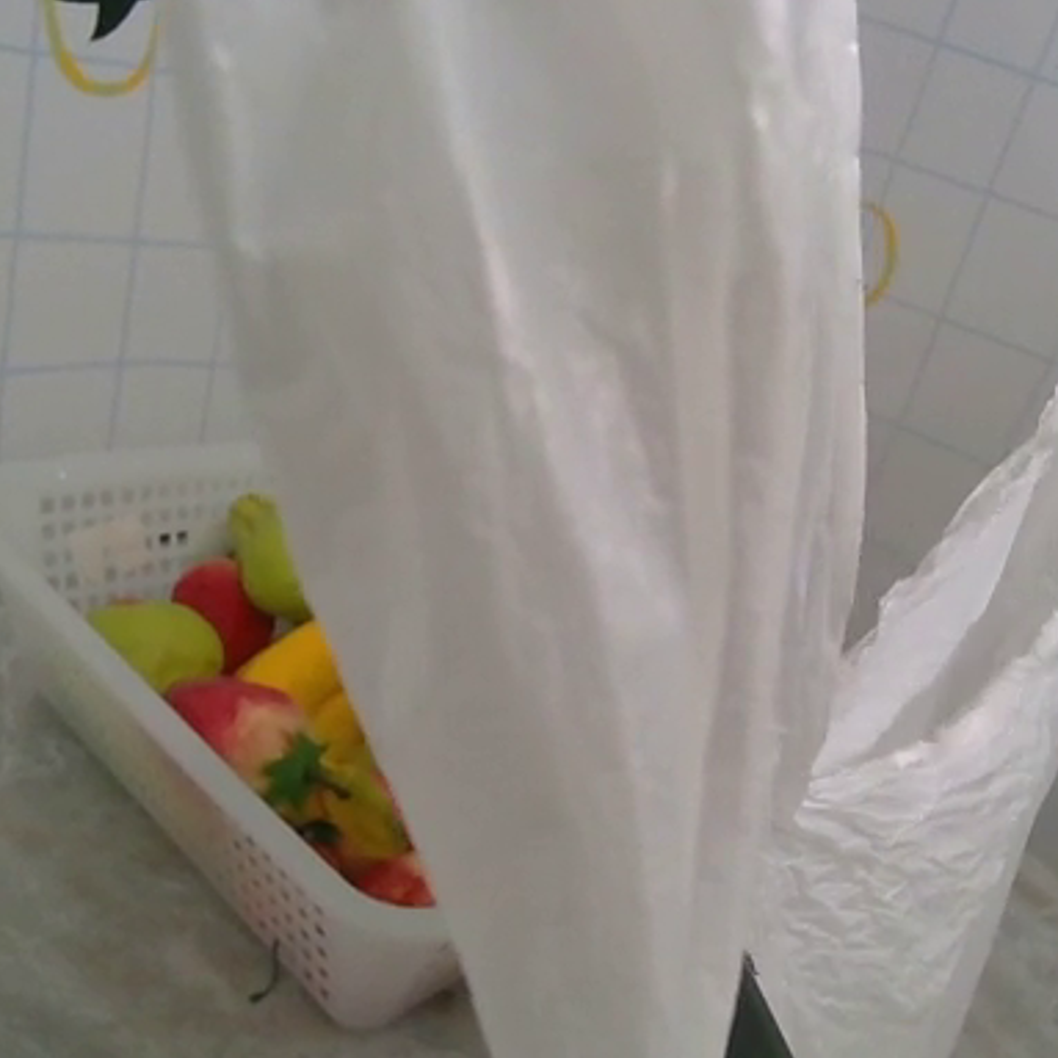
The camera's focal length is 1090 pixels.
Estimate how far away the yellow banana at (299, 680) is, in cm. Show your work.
Real size ≈ 3.7 cm
Opposite edges: (273, 645), (320, 707)
Size in the image = sqrt((320 - 273)^2 + (707 - 645)^2) = 78 px
Depth = focal length * real size / size in the image = 1090 * 3.7 / 78 = 51.7 cm
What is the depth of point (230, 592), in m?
0.568
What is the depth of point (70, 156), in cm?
56.4
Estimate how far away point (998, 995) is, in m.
0.582
